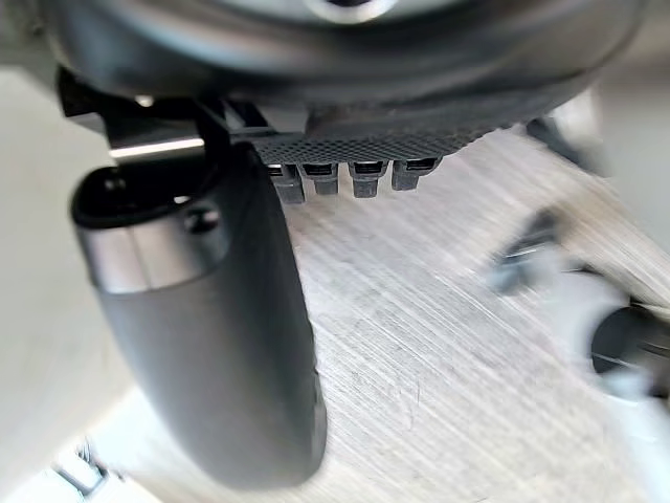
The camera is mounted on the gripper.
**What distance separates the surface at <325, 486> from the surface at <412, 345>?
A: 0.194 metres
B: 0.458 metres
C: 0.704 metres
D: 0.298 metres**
C

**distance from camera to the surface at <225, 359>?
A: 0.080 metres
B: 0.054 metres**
B

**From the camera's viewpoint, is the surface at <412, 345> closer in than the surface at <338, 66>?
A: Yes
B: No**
B

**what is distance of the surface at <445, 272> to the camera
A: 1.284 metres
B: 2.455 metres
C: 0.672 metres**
C

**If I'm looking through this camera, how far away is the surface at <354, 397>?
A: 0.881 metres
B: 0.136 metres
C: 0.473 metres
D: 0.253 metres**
A

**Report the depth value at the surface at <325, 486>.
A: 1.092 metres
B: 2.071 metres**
A

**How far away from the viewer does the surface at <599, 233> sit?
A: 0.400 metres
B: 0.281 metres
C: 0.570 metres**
C

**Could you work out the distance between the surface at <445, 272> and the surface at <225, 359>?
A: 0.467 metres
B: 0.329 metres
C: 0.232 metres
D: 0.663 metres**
D

